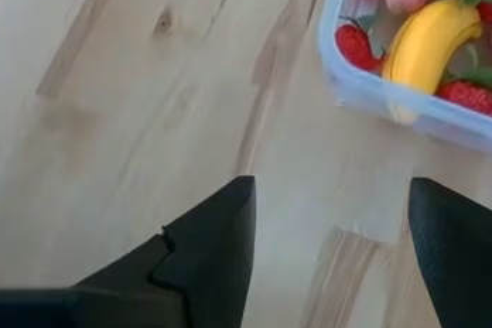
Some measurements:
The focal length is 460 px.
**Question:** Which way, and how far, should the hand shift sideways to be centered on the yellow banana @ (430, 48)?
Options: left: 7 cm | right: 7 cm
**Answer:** right: 7 cm

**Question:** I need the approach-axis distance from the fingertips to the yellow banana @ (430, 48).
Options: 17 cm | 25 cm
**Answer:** 17 cm

